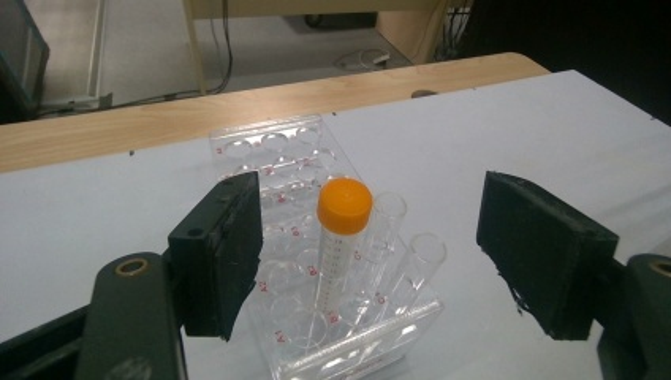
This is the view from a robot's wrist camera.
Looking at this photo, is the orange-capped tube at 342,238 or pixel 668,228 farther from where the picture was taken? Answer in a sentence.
In this photo, of the orange-capped tube at 342,238 and pixel 668,228, the more distant one is pixel 668,228.

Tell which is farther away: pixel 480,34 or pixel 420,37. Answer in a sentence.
Between pixel 480,34 and pixel 420,37, the greater distance from the camera belongs to pixel 420,37.

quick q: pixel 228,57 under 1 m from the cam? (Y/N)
N

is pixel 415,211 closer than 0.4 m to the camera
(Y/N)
Y

